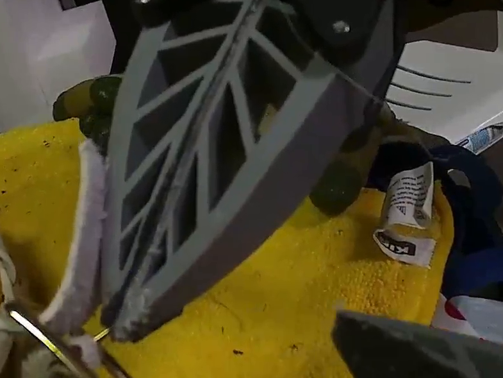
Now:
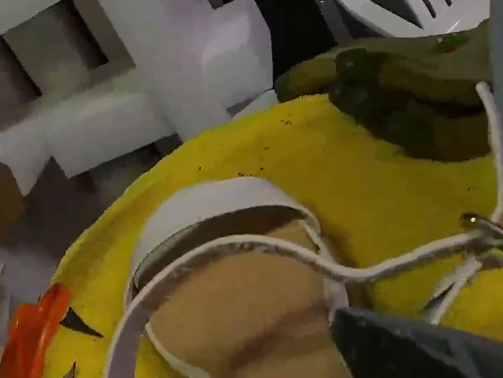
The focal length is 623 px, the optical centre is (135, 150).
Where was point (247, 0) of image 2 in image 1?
[97, 7]
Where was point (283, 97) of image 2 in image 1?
[58, 116]
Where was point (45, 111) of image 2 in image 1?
out of view
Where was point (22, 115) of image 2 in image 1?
out of view
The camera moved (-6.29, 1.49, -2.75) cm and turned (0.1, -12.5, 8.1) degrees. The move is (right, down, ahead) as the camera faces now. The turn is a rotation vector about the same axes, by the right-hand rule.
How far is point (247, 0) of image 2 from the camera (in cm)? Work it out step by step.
Same point in image 1: (97, 7)
Lens distortion: small
Without the rotation = (97, 7) rotated by (-0.1, 12.5, -8.1) degrees = (213, 4)
Disparity in x = 213 - 247 = -34 px
Pixels from centre = 213 - 135 = 78 px
Depth = (focal length · move right - pixels from centre · move ahead) / disparity = (623 · (-6.29) - 78 · (-2.75)) / (-34) = (-3918.67 - (-214.5)) / (-34) = -3704.17 / (-34) = 108.9 cm
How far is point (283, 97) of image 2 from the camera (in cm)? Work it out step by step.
Same point in image 1: (58, 116)
Lens distortion: small
Without the rotation = (58, 116) rotated by (-0.1, 12.5, -8.1) degrees = (190, 119)
Disparity in x = 190 - 283 = -93 px
Pixels from centre = 190 - 135 = 55 px
Depth = (focal length · move right - pixels from centre · move ahead) / disparity = (623 · (-6.29) - 55 · (-2.75)) / (-93) = (-3918.67 - (-151.25)) / (-93) = -3767.42 / (-93) = 40.5 cm
